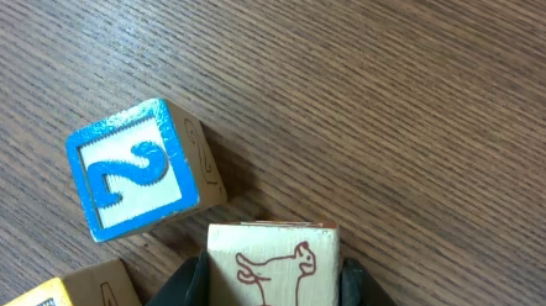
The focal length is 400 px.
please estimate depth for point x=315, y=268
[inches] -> Roughly 3.4 inches
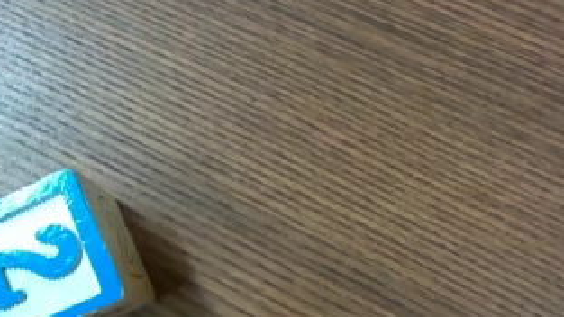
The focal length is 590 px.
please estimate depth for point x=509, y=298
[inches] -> Roughly 5.4 inches
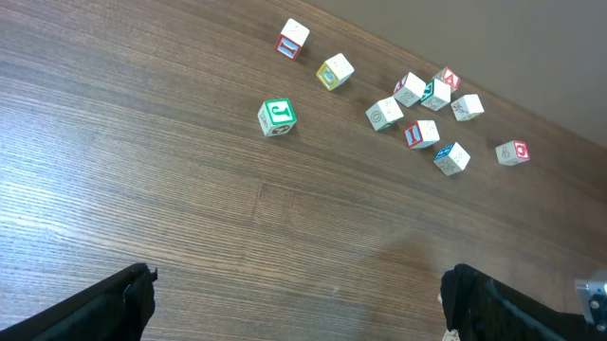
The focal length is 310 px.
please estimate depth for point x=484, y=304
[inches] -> Roughly 3.1 inches
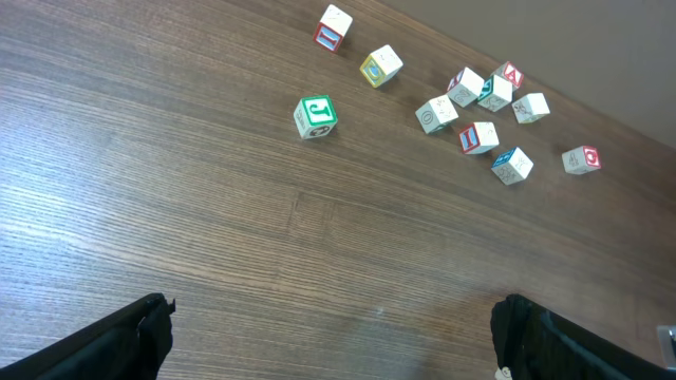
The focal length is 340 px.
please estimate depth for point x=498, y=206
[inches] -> Roughly 16.3 inches
